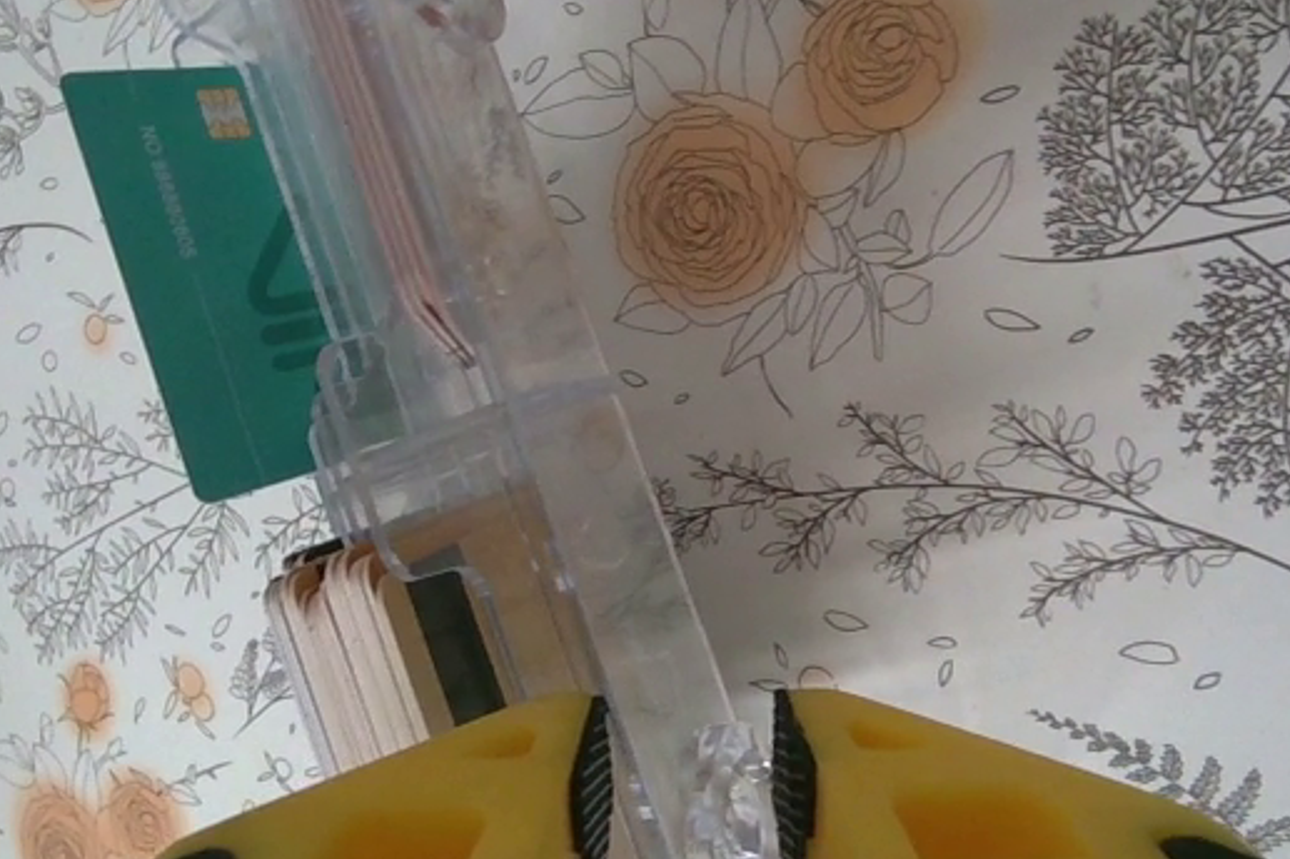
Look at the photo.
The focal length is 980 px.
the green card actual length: 0.083 meters
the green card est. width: 0.033 meters
